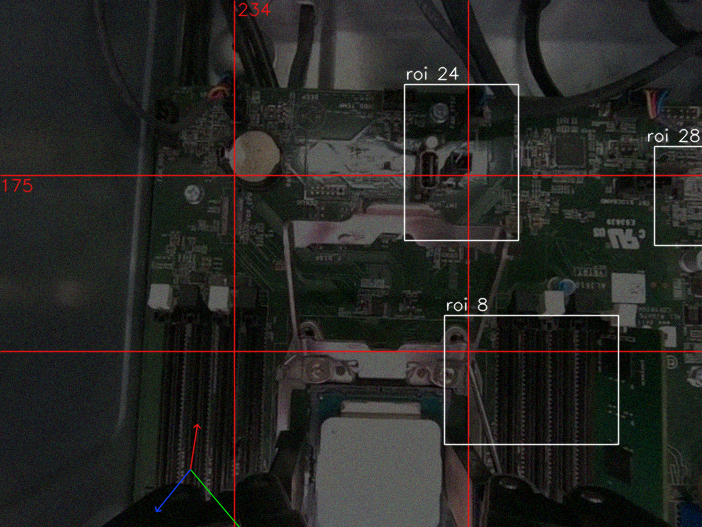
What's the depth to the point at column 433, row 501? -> roughly 142 millimetres
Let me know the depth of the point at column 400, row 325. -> roughly 164 millimetres
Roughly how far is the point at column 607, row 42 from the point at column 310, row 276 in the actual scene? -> roughly 164 millimetres
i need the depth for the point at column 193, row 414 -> roughly 159 millimetres
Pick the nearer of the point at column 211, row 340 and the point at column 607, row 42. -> the point at column 211, row 340
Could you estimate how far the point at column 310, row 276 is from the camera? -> roughly 166 millimetres
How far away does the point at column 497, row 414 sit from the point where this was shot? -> roughly 159 millimetres
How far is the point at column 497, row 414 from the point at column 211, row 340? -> roughly 109 millimetres
